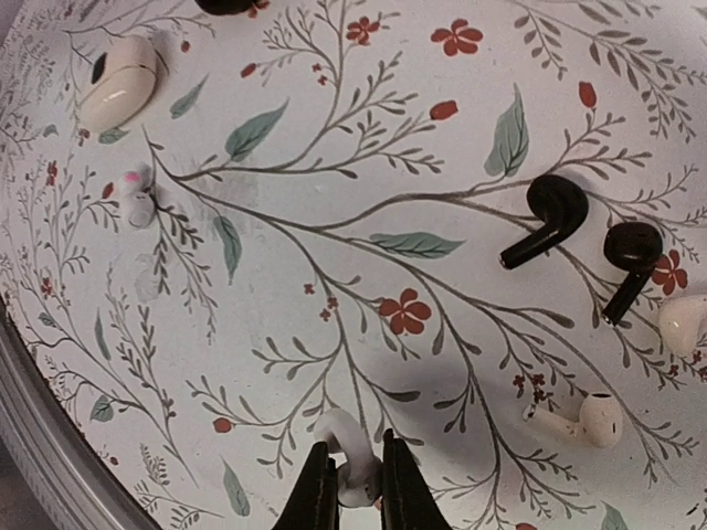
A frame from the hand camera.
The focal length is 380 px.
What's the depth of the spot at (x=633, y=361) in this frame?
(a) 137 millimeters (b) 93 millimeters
b
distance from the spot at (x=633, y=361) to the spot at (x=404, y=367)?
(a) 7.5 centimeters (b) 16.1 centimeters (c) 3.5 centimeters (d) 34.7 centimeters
a
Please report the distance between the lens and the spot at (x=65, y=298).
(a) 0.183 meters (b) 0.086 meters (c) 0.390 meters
a
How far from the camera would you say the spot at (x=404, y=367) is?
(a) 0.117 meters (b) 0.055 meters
a
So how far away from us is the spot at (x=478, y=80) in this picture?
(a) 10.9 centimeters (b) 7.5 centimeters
a
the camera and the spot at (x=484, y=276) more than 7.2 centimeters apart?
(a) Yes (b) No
a
